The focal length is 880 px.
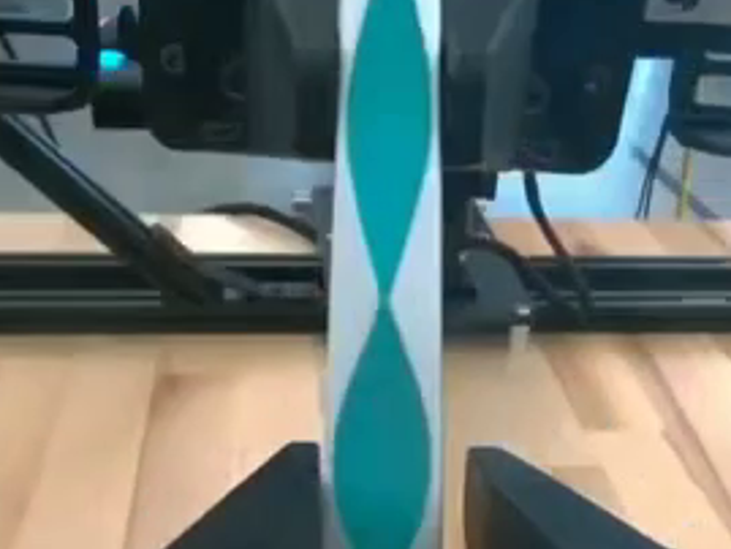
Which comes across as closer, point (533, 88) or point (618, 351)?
point (533, 88)

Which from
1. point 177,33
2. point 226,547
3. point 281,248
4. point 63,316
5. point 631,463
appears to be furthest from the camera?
point 281,248

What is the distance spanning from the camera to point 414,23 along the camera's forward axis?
89mm

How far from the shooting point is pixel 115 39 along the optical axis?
0.175m

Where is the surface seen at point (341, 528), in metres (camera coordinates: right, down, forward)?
(-0.003, 0.026, 0.090)

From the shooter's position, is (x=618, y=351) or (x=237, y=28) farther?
(x=618, y=351)

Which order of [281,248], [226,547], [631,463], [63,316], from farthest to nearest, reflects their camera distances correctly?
[281,248] > [63,316] > [631,463] > [226,547]

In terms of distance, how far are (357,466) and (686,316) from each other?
51.8 centimetres

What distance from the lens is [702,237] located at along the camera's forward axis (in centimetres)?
71.3

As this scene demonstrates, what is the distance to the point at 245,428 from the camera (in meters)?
0.451

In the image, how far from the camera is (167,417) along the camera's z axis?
456 millimetres

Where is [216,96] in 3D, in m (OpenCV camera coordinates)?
(-0.026, -0.031, 0.154)

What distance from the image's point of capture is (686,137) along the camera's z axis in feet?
0.567

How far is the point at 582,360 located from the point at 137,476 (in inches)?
10.68

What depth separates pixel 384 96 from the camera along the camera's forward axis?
0.288 ft

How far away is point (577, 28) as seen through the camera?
0.147 meters

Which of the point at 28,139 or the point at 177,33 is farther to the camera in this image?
the point at 28,139

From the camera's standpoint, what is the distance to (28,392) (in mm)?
466

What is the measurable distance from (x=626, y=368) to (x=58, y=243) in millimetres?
380

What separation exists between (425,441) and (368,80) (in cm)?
3.7

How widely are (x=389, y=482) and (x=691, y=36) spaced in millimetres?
116

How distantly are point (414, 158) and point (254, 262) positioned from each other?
49.2cm

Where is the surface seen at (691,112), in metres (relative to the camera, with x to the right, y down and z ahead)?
(0.063, -0.031, 0.176)
